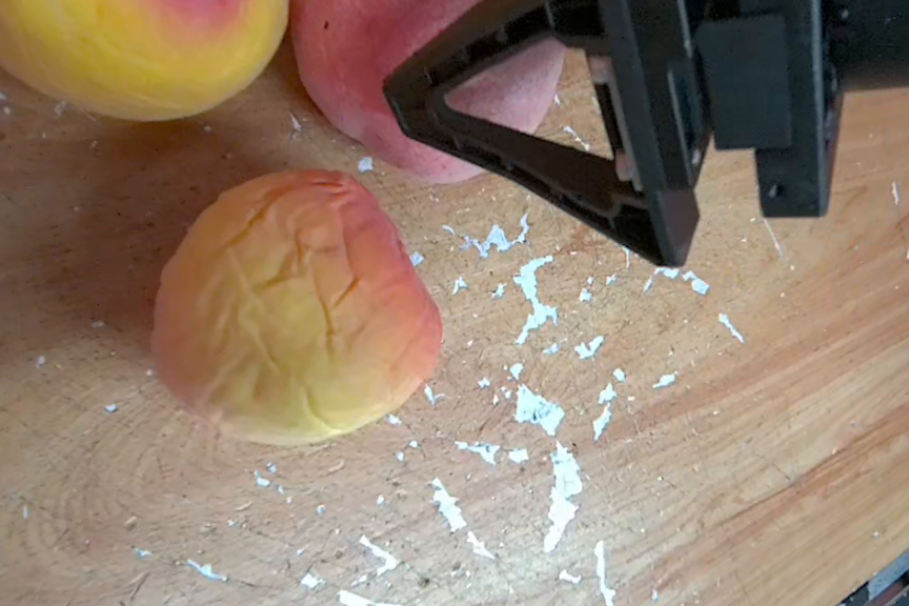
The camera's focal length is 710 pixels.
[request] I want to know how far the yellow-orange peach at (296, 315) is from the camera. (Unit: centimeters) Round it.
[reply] 17
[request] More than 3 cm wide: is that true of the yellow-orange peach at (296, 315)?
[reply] yes
